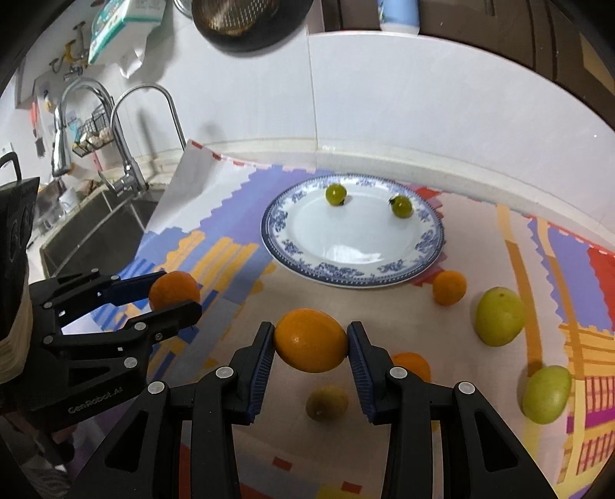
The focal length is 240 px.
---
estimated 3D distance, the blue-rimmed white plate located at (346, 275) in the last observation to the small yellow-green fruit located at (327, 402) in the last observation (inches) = 4.6
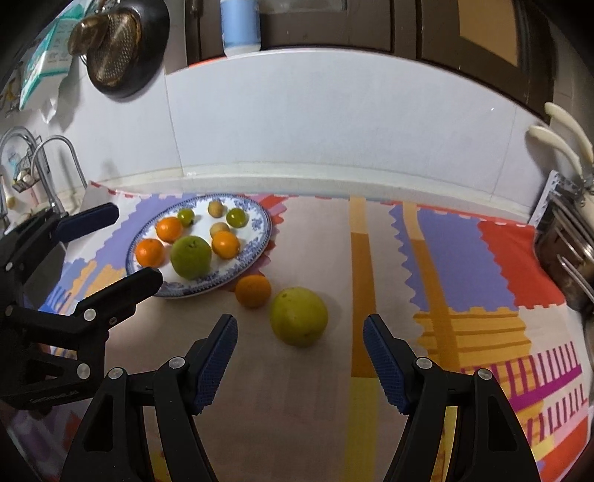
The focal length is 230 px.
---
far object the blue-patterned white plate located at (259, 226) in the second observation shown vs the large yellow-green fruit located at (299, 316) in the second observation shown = blue-patterned white plate
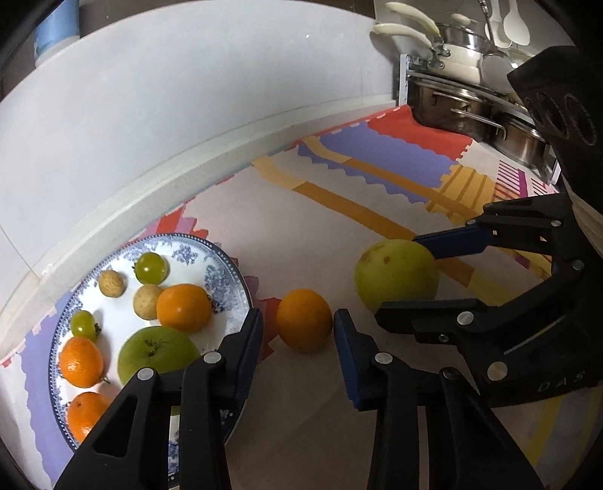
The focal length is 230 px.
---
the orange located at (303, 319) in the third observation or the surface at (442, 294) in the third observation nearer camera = orange located at (303, 319) in the third observation
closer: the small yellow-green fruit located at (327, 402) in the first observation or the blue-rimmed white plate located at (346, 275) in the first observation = small yellow-green fruit
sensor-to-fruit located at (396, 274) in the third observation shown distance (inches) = 4.2
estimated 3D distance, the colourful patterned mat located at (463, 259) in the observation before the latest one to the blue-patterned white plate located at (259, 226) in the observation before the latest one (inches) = 11.5
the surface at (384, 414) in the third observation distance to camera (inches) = 2.1
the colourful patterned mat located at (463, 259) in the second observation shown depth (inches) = 10.4
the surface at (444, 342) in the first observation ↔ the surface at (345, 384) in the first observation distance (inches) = 3.5
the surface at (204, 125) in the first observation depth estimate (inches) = 15.9
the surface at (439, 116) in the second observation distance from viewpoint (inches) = 9.6
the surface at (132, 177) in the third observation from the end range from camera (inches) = 18.0
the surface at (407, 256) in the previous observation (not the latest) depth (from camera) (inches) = 10.6
